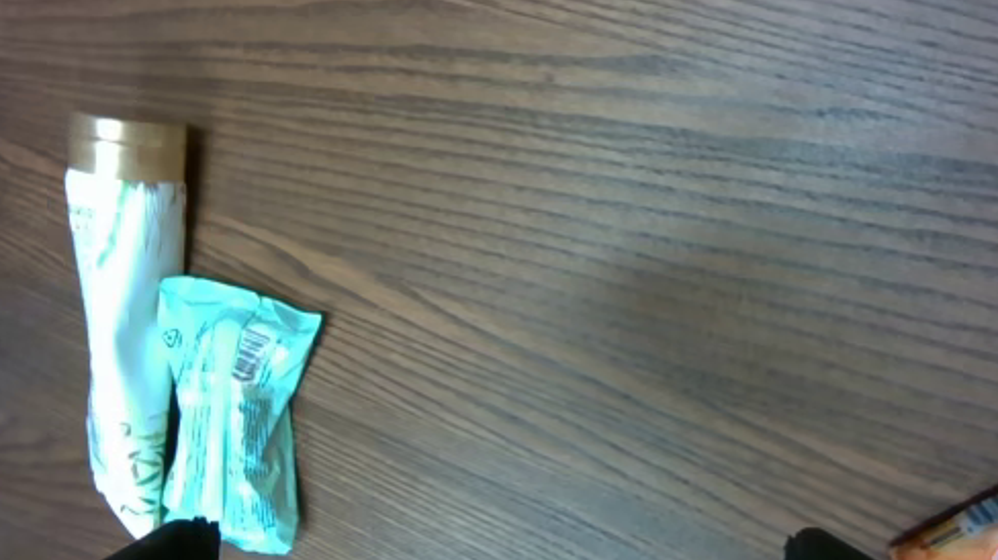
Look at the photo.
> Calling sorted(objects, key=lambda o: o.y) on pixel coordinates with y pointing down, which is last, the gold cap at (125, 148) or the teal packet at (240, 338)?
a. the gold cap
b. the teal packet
b.
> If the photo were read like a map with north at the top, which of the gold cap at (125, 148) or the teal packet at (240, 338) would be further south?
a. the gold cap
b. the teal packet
b.
